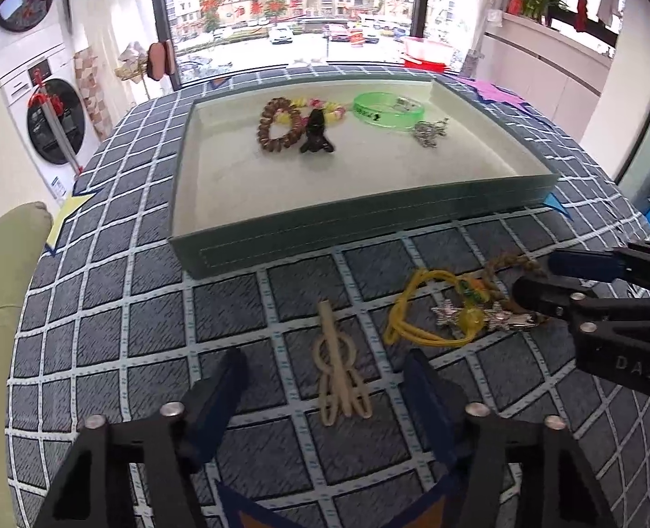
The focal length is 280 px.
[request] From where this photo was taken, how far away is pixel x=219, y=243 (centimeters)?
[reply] The camera is 12.9 cm from pixel x=219, y=243.
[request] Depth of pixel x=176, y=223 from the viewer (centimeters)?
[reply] 13.2 cm or so.
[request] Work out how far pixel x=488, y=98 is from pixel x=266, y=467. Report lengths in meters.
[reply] About 0.552 m apart.
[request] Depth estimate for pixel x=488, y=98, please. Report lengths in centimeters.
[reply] Its depth is about 36.6 cm.
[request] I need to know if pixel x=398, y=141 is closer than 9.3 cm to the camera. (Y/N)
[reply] N.
